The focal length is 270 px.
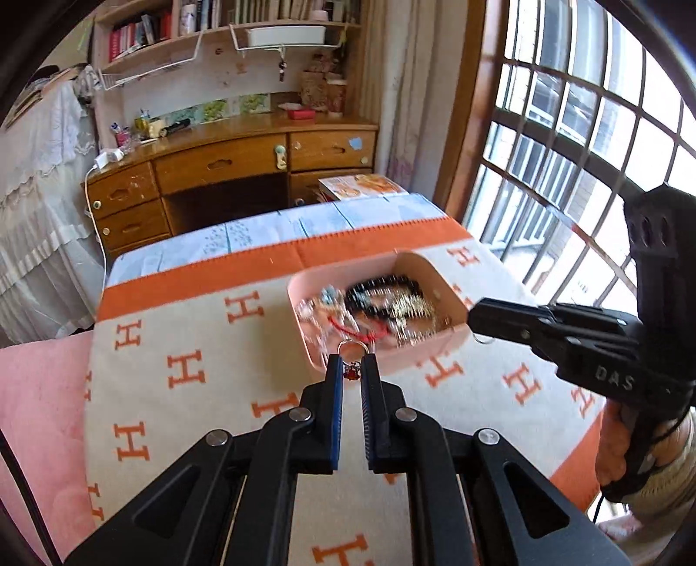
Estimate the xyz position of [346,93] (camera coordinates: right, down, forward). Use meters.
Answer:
(0.000, -0.863, 0.906)

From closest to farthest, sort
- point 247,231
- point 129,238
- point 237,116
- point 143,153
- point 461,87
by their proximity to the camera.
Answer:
point 247,231
point 461,87
point 143,153
point 129,238
point 237,116

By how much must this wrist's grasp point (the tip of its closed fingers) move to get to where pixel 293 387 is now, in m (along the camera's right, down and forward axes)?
(-0.052, 0.056, 0.121)

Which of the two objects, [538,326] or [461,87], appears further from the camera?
[461,87]

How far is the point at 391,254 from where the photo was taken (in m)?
0.332

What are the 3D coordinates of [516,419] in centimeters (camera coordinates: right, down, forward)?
(18.8, 13.7, 22.8)

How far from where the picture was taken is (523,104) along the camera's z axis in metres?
0.508

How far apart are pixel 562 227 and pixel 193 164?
3.862ft

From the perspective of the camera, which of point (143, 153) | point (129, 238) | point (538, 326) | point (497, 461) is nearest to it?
point (497, 461)

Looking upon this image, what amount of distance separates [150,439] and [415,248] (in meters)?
0.447

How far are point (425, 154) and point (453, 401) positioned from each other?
0.936 metres

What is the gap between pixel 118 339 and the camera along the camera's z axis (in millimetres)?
258

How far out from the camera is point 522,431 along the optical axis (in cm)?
21.8

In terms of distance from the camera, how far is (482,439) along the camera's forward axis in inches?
2.50

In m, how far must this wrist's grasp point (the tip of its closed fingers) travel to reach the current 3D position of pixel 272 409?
0.145

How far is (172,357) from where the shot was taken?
0.841ft

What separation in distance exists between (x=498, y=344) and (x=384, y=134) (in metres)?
0.899

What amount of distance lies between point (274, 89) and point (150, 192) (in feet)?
2.660

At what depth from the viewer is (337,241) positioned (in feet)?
1.375

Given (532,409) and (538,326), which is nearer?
(538,326)

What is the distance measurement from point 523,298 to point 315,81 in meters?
1.264

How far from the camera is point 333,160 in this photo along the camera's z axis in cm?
92.2

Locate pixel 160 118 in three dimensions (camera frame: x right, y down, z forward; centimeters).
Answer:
(-94.4, -89.8, 87.9)

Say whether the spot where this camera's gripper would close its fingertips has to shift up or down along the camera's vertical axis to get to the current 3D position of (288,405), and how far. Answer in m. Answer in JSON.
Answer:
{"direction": "down", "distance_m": 0.070}

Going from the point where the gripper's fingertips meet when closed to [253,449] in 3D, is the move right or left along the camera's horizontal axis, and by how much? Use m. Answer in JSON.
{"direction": "left", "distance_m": 0.027}

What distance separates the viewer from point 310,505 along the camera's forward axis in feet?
0.568

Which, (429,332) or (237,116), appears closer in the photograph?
(429,332)
